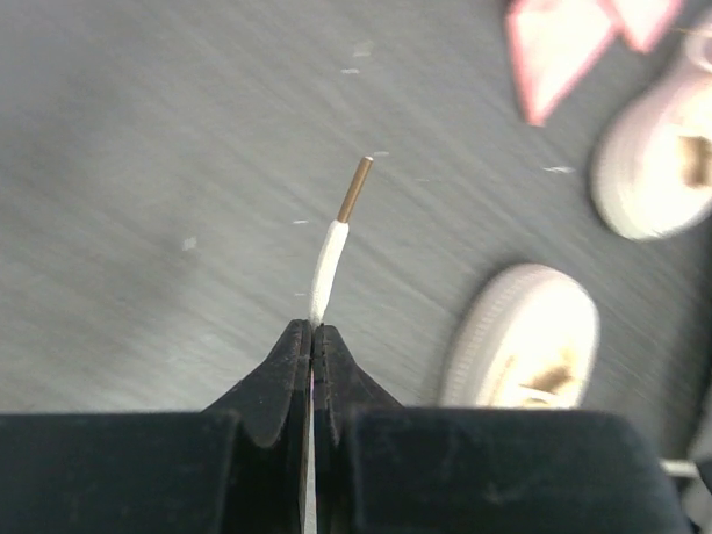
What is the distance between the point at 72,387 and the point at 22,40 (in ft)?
0.600

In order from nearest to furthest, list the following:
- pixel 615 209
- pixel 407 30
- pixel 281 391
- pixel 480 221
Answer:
pixel 281 391
pixel 407 30
pixel 480 221
pixel 615 209

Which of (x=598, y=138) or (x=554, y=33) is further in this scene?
(x=598, y=138)

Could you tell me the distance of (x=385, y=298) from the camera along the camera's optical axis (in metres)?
0.344

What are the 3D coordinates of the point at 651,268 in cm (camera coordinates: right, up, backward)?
(26.0, -0.2, -46.1)

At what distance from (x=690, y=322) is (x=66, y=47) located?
0.548 metres

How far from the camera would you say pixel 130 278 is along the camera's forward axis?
0.271 m

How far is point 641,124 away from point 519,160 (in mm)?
101

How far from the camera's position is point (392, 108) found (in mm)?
336

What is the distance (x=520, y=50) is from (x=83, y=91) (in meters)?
0.293

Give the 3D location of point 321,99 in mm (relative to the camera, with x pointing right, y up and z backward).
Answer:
(-22, 105, -314)

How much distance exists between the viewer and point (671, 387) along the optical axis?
1.599ft

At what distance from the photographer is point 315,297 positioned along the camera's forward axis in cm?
14.2

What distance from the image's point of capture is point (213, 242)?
290mm

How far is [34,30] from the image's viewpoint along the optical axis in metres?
0.243

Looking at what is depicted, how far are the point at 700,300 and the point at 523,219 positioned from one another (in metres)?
0.233

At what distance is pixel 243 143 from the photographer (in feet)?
0.966

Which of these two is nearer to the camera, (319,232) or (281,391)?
(281,391)

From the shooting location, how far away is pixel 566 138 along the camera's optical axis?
405 millimetres

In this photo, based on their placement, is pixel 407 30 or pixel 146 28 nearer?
pixel 146 28

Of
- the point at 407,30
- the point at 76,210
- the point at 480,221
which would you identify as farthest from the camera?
the point at 480,221

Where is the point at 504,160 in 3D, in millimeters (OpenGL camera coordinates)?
(109, 78, -381)

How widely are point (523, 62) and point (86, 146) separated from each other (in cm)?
29.8
